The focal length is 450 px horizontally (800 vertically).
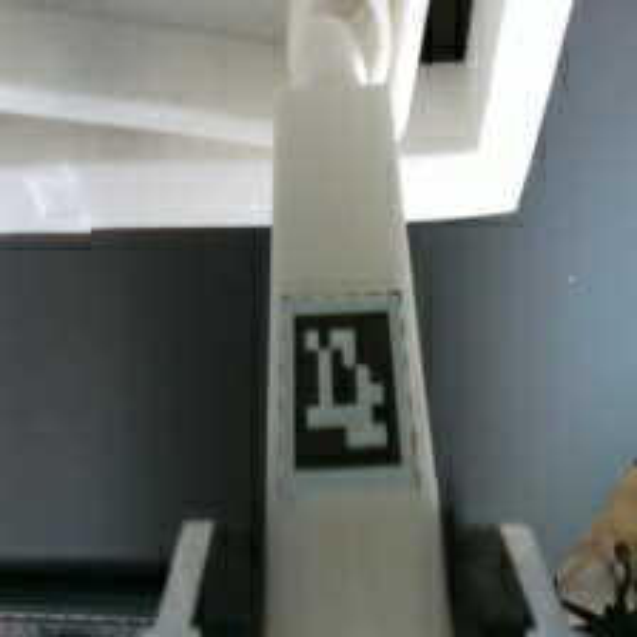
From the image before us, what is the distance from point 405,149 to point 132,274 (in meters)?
0.16

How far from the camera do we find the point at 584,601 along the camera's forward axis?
2.95 m

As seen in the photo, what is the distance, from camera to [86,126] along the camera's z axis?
17.0 cm

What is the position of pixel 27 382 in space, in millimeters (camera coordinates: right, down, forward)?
(-197, 26, 300)

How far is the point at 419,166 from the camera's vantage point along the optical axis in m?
0.17

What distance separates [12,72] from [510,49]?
0.561ft

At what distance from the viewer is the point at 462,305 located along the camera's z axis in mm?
257

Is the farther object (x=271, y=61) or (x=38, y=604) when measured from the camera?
(x=38, y=604)

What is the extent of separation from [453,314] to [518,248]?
42mm

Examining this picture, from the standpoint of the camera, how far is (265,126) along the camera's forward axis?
162 mm

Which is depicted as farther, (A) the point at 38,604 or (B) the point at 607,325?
(A) the point at 38,604

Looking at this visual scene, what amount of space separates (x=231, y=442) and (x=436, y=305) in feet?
0.54

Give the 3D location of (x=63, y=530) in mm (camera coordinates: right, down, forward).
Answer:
(-241, 113, 419)

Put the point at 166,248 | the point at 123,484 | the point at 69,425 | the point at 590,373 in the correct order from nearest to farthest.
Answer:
1. the point at 166,248
2. the point at 590,373
3. the point at 69,425
4. the point at 123,484

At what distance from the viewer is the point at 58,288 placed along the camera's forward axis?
10.00 inches

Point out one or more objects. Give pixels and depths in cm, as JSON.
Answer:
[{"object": "panel", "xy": [115, 157], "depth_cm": 16.9}]

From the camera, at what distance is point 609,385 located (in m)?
0.29

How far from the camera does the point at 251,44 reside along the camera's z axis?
171 mm
